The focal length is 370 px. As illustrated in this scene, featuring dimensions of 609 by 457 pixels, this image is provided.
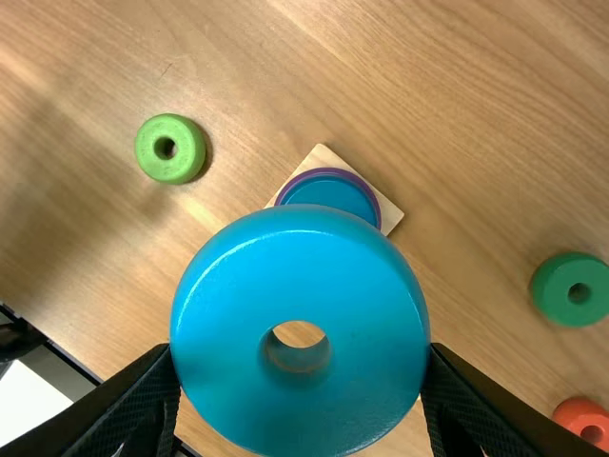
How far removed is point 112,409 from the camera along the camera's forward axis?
0.203 ft

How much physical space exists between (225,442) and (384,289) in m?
0.33

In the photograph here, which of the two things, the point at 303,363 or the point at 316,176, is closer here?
the point at 303,363

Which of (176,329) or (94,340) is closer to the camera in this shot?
(176,329)

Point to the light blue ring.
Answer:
(298, 228)

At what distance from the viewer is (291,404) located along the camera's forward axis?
0.282 ft

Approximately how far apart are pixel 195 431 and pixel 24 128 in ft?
0.99

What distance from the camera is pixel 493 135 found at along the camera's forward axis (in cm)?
27.9

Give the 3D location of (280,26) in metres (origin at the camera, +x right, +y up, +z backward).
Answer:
(-0.014, 0.154, -0.277)

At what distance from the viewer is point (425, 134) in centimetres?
28.2

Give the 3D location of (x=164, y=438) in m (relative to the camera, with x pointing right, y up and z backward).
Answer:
(-0.030, -0.047, -0.082)

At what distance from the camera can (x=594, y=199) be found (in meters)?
0.28

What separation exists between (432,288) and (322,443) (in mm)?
237

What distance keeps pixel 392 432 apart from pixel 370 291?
0.30m

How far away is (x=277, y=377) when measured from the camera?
88 mm

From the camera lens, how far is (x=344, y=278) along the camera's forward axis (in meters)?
0.08

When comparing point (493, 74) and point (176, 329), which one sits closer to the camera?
point (176, 329)

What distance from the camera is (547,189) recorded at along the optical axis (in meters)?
0.28
